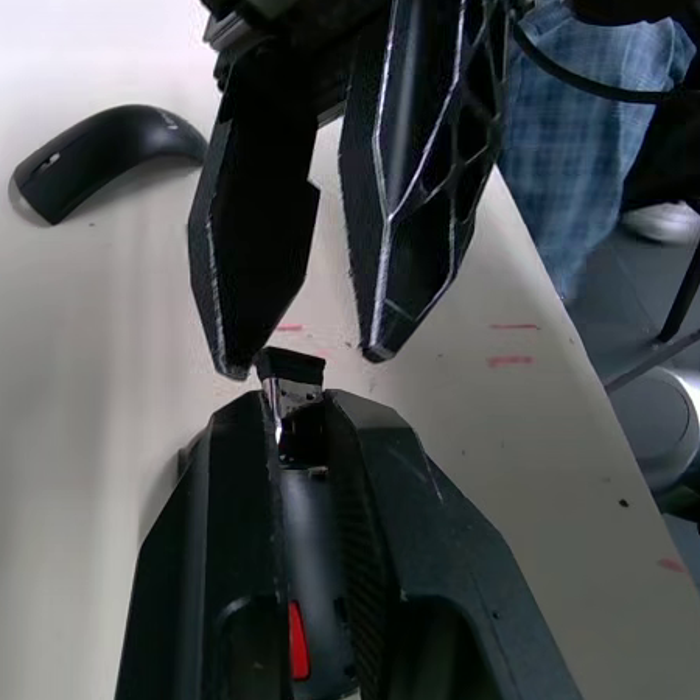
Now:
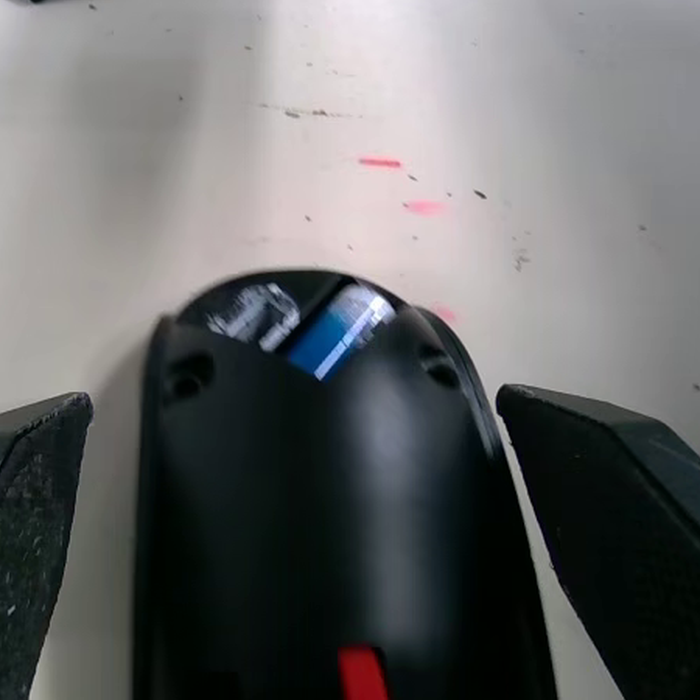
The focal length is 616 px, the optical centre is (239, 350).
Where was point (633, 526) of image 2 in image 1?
on the gripper
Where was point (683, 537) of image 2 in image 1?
on the gripper
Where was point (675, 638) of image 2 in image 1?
on the gripper
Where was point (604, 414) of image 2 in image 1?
on the gripper
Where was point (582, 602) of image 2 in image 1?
on the gripper
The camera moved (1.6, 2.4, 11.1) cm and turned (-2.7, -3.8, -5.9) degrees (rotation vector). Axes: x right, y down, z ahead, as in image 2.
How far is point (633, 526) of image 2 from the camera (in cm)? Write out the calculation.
Match in image 1: it moves with the camera, so can't triangulate
Estimated depth ≈ 6.8 cm
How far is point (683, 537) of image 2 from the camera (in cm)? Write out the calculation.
Match in image 1: it moves with the camera, so can't triangulate
Estimated depth ≈ 6.0 cm
